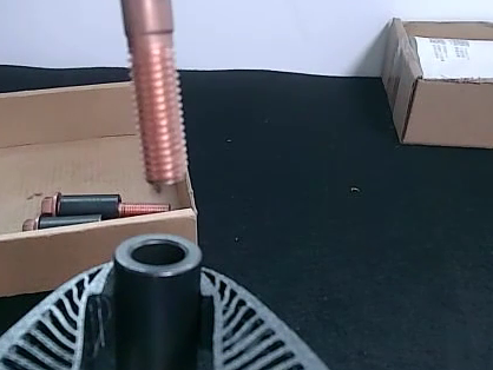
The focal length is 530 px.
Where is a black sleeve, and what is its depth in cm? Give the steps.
Location: (157, 322)
Opposite edges: (114, 323), (199, 323)
Span in the image = 199 - 114 = 85 px
True span ≈ 1.9 cm
Distance from the camera = focal length * true span / span in the image = 530 * 1.9 / 85 = 11.8 cm
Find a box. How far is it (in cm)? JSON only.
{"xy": [12, 258], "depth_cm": 26.5}
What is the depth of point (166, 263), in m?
0.130
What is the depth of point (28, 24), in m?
0.484
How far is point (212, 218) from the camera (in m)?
0.331
